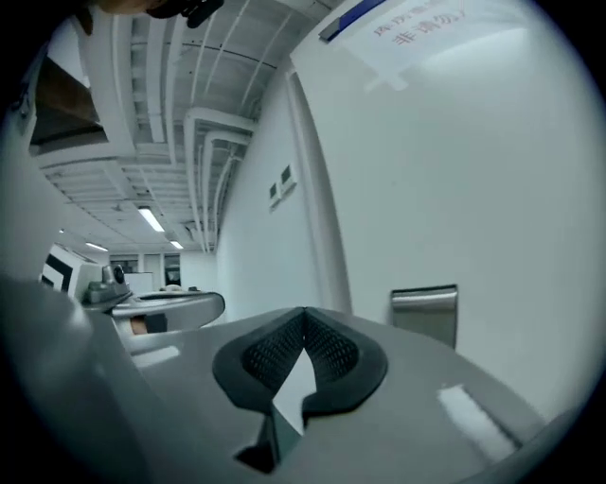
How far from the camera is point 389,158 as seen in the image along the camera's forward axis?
0.480ft

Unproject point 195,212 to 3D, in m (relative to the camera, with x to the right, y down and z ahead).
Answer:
(-1.655, -0.395, 1.789)

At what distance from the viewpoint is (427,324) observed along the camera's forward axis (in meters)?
0.108

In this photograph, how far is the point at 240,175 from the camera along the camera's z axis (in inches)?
43.60

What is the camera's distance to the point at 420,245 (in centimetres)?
12.6

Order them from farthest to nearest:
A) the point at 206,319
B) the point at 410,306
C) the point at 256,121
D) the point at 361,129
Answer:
the point at 256,121
the point at 361,129
the point at 410,306
the point at 206,319

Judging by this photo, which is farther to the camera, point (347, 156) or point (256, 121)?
point (256, 121)

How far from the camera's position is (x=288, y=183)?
44.7cm

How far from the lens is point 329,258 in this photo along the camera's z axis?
0.296 meters

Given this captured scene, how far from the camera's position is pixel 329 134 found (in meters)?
0.216

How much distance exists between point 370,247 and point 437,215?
0.084 meters

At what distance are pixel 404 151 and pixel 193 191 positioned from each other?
74.92 inches

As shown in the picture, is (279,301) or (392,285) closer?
(392,285)

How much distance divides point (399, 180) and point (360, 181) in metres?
0.052

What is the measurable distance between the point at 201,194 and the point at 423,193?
2029 mm

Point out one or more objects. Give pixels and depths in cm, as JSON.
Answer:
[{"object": "plate", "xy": [425, 315], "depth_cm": 11.1}]

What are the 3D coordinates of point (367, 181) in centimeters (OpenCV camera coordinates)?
(8.0, -7.6, 17.1)

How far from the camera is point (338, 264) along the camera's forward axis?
279 millimetres
